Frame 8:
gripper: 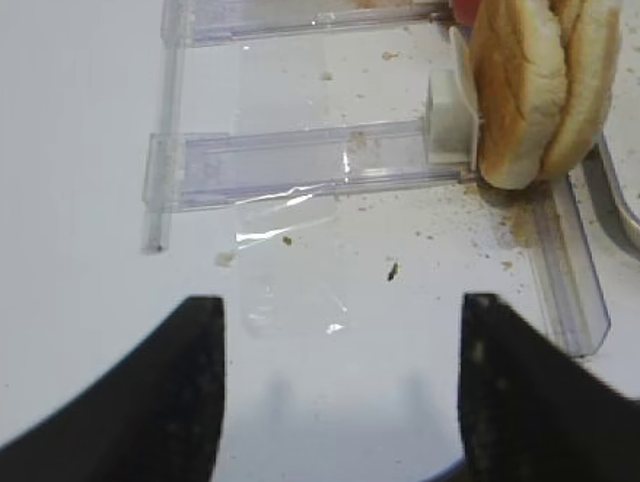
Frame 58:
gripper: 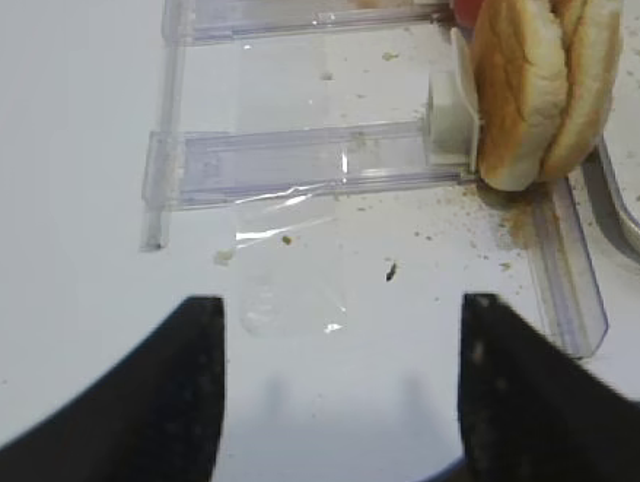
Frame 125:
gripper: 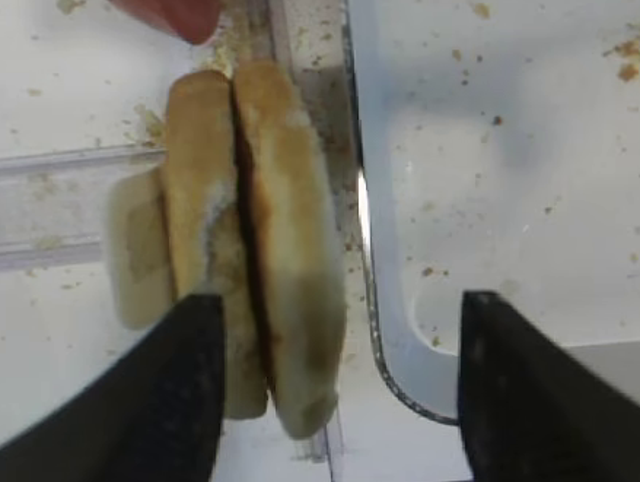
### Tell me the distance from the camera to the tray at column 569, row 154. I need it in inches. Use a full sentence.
The camera is separated from the tray at column 569, row 154 by 8.6 inches.

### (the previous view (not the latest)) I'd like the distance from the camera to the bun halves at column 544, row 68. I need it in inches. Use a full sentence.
The camera is separated from the bun halves at column 544, row 68 by 9.6 inches.

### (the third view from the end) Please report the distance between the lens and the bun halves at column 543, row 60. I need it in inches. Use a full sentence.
Looking through the camera, the bun halves at column 543, row 60 are about 9.6 inches away.

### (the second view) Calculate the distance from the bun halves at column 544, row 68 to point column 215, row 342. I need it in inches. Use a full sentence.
The distance separating the bun halves at column 544, row 68 and point column 215, row 342 is roughly 7.0 inches.

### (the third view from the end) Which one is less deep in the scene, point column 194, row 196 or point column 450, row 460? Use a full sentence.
Of point column 194, row 196 and point column 450, row 460, the one in front from the camera's view is point column 450, row 460.

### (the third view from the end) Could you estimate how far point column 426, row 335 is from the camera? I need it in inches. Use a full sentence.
The z-distance from the camera to point column 426, row 335 is 11.3 inches.

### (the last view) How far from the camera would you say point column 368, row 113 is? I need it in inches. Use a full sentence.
Relative to the camera, point column 368, row 113 sits at a depth of 8.5 inches.

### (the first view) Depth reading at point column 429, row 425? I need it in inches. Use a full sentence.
Point column 429, row 425 has a depth from the camera of 10.7 inches.

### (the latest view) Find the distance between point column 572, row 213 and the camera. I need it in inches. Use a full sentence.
In camera coordinates, point column 572, row 213 has a depth of 8.9 inches.

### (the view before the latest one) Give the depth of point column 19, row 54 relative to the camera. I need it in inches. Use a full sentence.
Point column 19, row 54 is at a depth of 14.9 inches.

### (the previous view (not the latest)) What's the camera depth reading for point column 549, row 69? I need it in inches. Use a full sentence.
Looking through the camera, point column 549, row 69 is about 9.6 inches away.

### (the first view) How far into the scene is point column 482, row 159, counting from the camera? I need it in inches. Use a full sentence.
Point column 482, row 159 is at a depth of 11.7 inches.

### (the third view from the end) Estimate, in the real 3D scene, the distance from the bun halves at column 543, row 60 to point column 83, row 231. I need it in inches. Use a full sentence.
The distance separating the bun halves at column 543, row 60 and point column 83, row 231 is roughly 8.2 inches.

